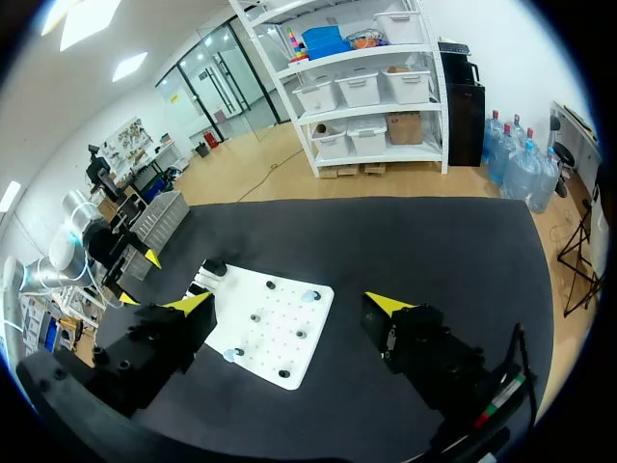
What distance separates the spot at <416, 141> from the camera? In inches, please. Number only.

52.2

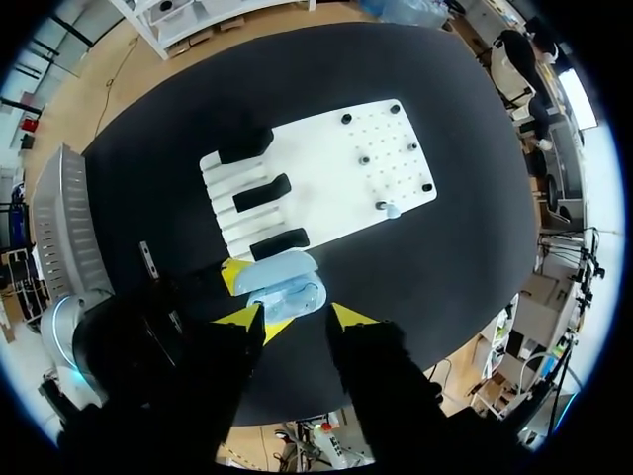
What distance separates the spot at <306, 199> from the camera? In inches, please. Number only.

9.8

